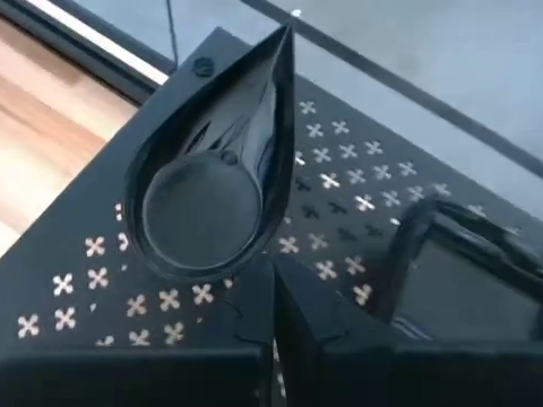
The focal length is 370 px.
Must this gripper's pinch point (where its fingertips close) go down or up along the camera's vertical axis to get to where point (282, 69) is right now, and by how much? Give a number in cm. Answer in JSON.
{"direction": "up", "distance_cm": 6.5}

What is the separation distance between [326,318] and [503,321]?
9.8cm

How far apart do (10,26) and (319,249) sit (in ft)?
1.107

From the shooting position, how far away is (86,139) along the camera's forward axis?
27.7 centimetres

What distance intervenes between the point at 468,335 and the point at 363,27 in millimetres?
1633

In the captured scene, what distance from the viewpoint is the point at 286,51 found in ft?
0.415

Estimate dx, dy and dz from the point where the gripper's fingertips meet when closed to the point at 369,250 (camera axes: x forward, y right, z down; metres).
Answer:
(0.031, 0.036, -0.002)

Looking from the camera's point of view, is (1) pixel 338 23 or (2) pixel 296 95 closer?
(2) pixel 296 95

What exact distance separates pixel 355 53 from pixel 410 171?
1.476 m

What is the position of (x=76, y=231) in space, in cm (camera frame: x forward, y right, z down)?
(12.3, -6.8, 1.0)

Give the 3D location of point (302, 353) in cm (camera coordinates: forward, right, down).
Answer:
(7.5, 0.6, 3.1)

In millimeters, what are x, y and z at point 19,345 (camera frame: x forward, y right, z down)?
(107, -79, 45)

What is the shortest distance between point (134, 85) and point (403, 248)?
242mm

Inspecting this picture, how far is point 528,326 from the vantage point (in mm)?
135

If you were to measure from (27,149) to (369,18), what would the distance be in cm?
160.0

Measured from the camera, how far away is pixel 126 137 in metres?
0.138

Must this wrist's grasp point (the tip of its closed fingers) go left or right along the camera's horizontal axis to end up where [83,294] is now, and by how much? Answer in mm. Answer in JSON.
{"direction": "left", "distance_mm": 63}

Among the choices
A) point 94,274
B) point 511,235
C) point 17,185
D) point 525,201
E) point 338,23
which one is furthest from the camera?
point 338,23

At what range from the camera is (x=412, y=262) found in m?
0.124

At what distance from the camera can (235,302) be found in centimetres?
7.2

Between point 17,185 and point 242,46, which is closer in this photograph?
point 242,46

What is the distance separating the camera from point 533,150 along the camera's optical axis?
1.473 meters

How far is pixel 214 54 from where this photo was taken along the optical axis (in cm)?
15.9

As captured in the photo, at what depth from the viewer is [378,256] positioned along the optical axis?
14.1 centimetres

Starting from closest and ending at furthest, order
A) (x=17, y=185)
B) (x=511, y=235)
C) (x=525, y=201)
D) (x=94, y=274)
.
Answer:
(x=94, y=274) → (x=511, y=235) → (x=17, y=185) → (x=525, y=201)

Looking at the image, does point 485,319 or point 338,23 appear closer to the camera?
point 485,319

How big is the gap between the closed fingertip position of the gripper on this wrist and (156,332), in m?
0.045
